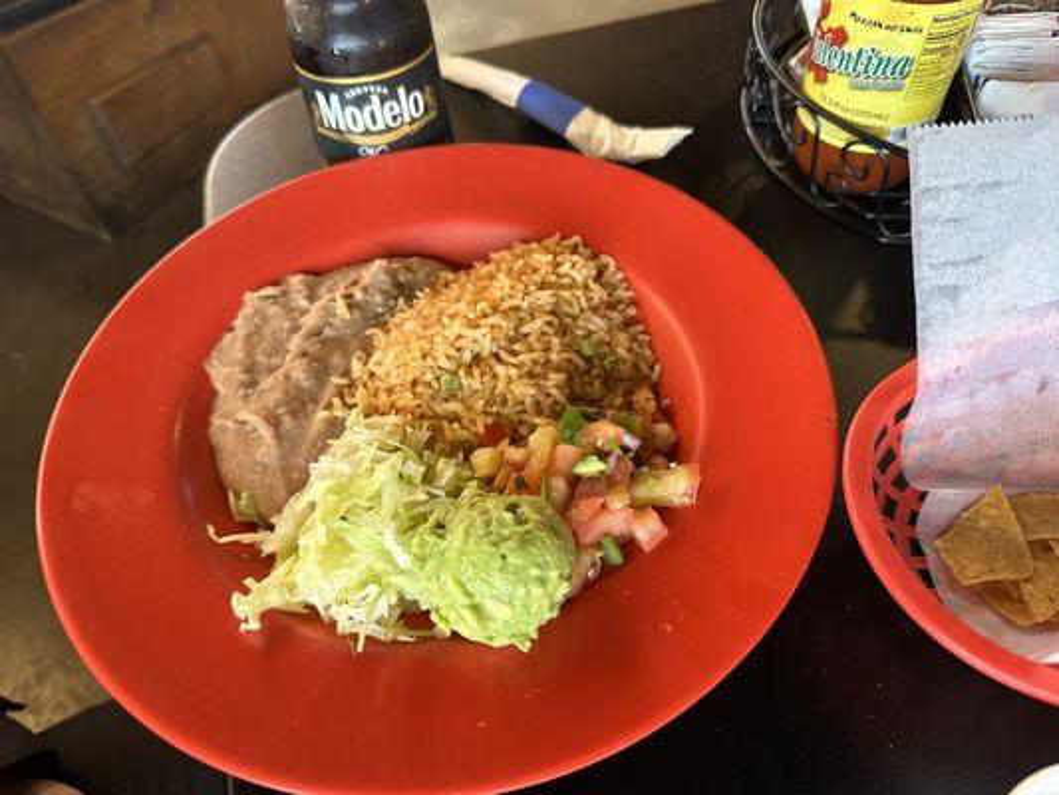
<question>Can you estimate how wide the diced tomato located at (x=666, y=485) actually is (centimetres)?</question>
<answer>1.4</answer>
<question>What's the shredded lettuce located at (x=354, y=531)'s width (centimetres)?</question>
<answer>5.7</answer>
<question>Determine the physical width of the guacamole located at (x=493, y=567). Measure in centimetres.</question>
<answer>5.6</answer>
<question>How long is the diced tomato located at (x=666, y=485) in actual size (centimetres)?</question>
<answer>2.6</answer>
<question>So how far is the tortilla chip located at (x=986, y=543) from the beer bottle label located at (x=376, y=110) (centimetres)?</question>
<answer>31.9</answer>
